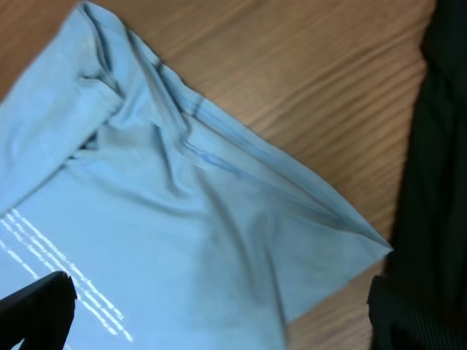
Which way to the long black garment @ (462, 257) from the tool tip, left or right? Right.
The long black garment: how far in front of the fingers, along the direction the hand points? About 0.13 m.
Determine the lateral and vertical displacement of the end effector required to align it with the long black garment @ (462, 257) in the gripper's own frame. 0.19 m to the right, 0.09 m down.
